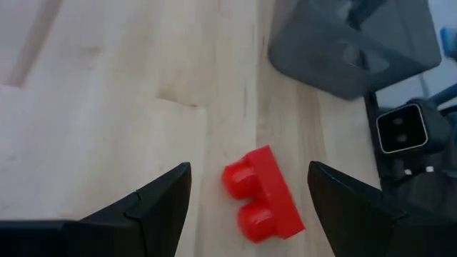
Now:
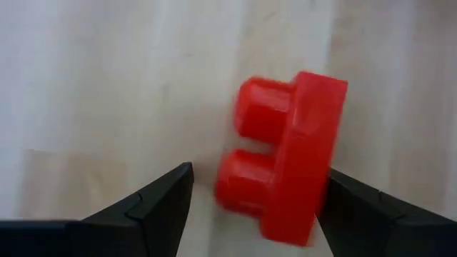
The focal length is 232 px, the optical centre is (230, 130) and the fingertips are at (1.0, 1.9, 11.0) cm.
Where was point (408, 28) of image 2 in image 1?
[296, 127]
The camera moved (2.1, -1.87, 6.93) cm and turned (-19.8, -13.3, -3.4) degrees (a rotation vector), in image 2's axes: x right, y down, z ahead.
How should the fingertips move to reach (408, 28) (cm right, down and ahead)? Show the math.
In image 1: (296, 127)
Lens distortion: small
With the camera's turn undone = (296, 127) rotated by (19.8, 13.3, 3.4) degrees = (370, 44)
Parallax in x = 370 - 408 = -38 px
Pixels from centre = 370 - 230 = 140 px
Depth = (focal length · move right - pixels from centre · move ahead) / parallax = (232 · 2.1 - 140 · 6.93) / (-38) = (487.2 - 970.2) / (-38) = -483 / (-38) = 12.7 cm
Right of the camera ≈ 9.9 cm
Down from the camera ≈ -5.6 cm
Offset = (right, down, depth) - fingertips = (9.9, -5.6, 12.7) - (1.0, 1.9, 11.0) = (8.9, -7.5, 1.7) cm
Is that point where the fingertips would close? no
